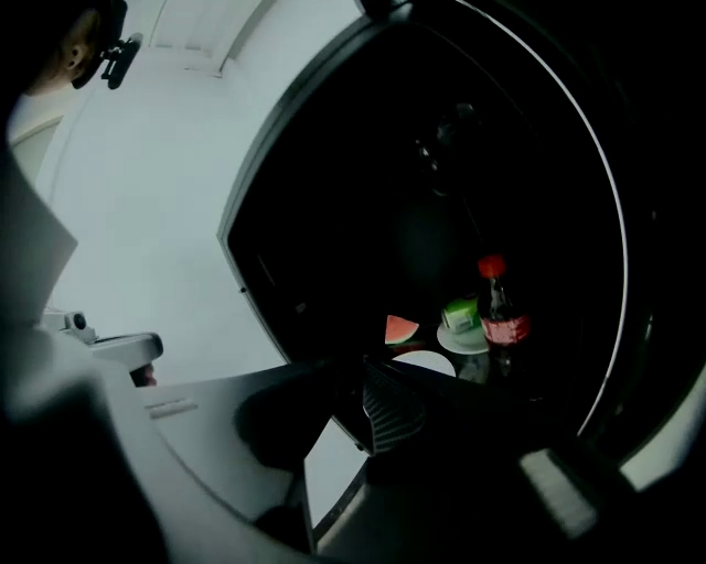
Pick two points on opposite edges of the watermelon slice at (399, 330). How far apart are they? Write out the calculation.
Actual span ≈ 7.0 cm
Endpoints: (385, 330), (416, 330)
Span in pixels = 416 - 385 = 31 px
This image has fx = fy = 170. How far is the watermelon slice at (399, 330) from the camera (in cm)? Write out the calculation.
Depth = focal length × actual span / span in pixels = 170 × 7.0 / 31 = 38.4 cm
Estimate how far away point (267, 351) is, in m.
0.449
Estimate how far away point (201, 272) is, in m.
0.382
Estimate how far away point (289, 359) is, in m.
0.233
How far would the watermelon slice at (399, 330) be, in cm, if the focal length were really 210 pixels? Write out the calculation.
Depth = focal length × actual span / span in pixels = 210 × 7.0 / 31 = 47.4 cm
